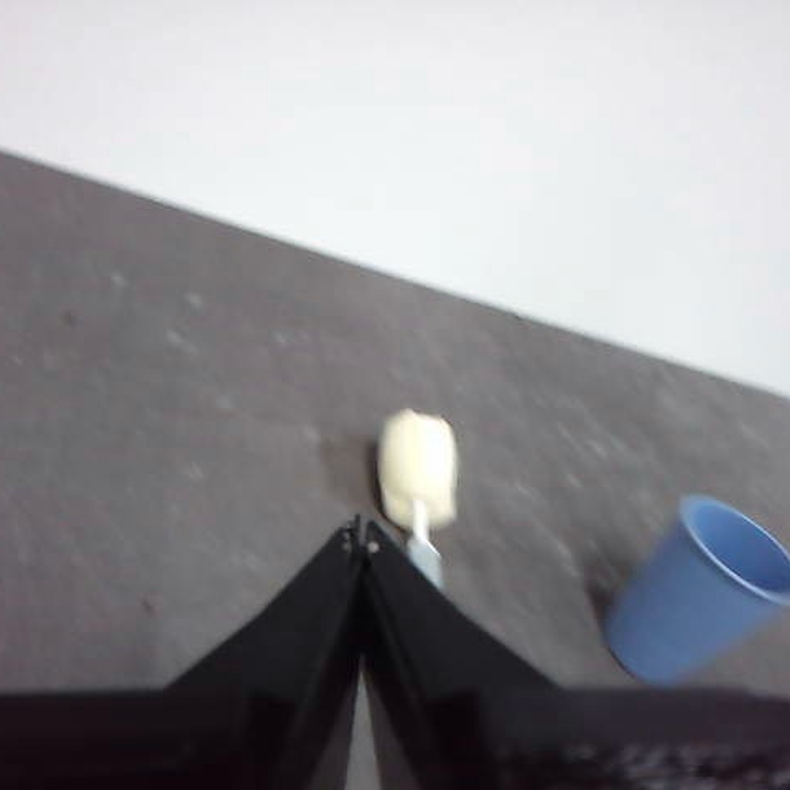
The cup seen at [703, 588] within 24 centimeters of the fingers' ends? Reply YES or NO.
NO
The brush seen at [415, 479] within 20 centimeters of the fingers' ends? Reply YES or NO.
NO
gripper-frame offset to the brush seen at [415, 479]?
right: 3.6 centimeters / down: 15.2 centimeters / forward: 33.5 centimeters
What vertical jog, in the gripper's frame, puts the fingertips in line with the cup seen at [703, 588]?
down: 19.0 centimeters
